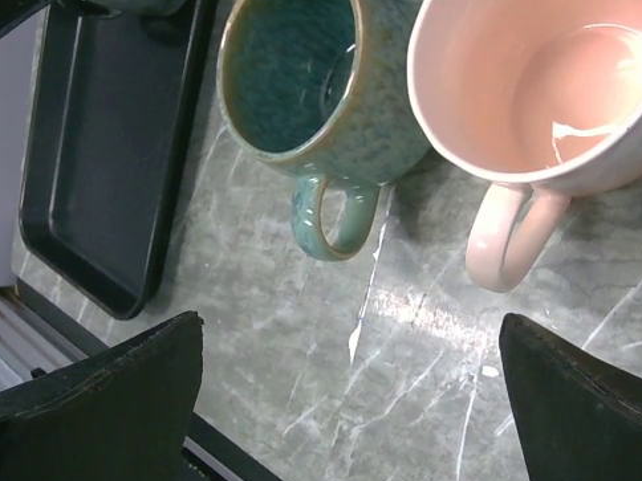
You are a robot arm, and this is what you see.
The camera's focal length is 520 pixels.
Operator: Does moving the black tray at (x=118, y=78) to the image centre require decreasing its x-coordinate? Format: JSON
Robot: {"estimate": "no"}
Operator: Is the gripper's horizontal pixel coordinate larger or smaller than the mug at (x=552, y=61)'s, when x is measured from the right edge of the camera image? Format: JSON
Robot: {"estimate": "larger"}
